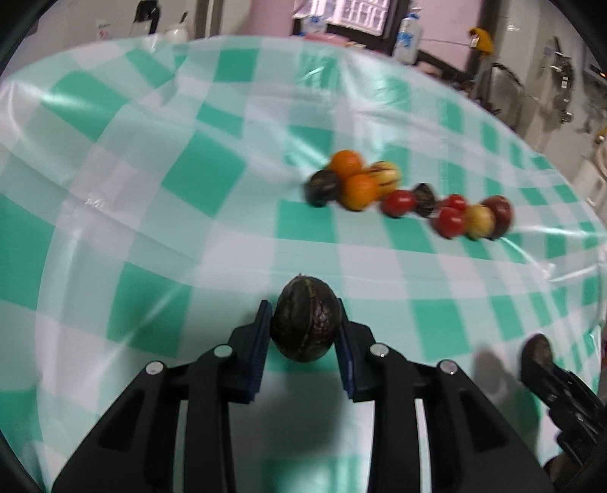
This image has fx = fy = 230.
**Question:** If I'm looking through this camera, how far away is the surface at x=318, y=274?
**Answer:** 18.2 centimeters

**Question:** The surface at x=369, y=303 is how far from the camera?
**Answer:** 17.0 centimeters

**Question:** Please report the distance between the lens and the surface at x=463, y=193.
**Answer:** 29.7 centimeters

